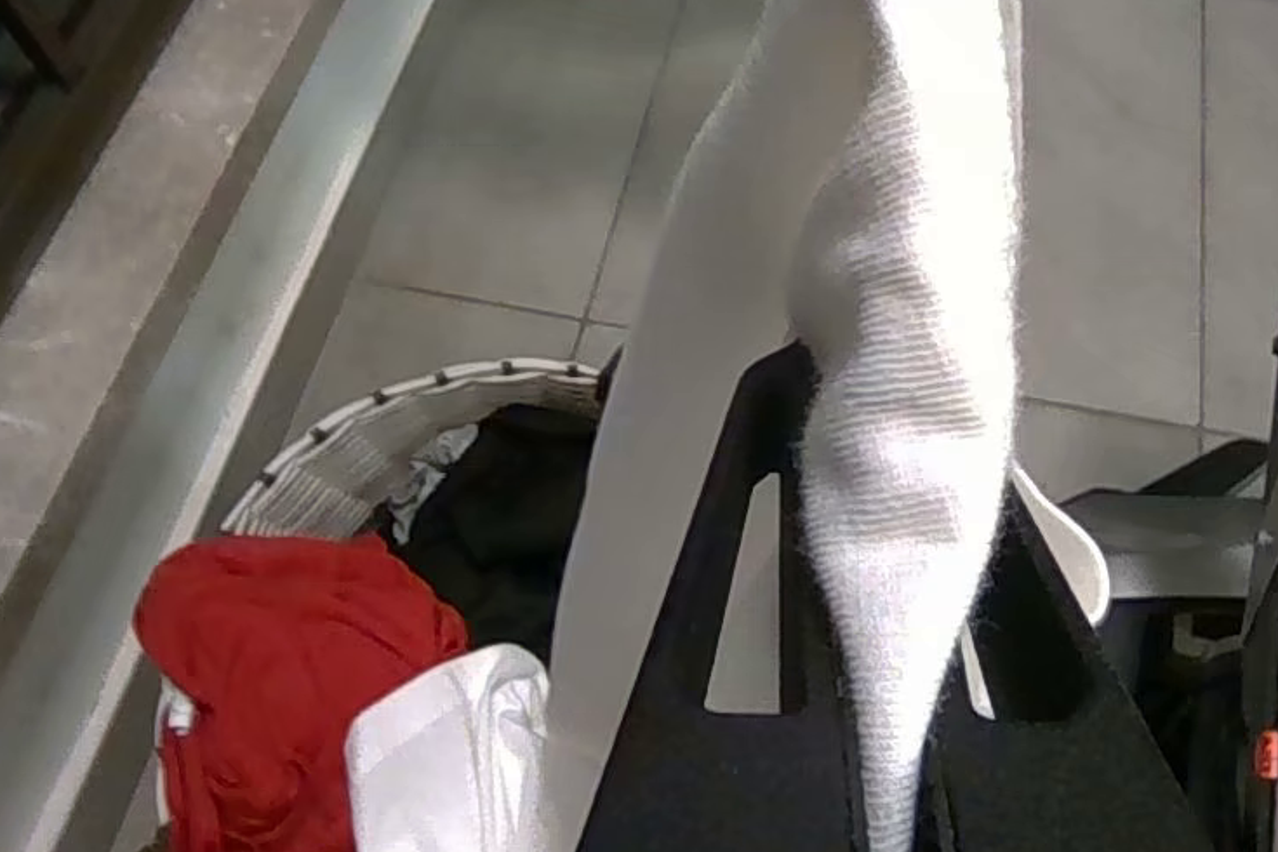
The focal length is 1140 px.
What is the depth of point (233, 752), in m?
0.587
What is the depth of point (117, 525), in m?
0.805
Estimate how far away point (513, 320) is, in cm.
106.0
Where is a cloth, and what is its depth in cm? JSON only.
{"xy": [291, 626], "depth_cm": 60.0}
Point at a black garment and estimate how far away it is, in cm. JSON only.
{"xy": [491, 531], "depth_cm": 65.8}
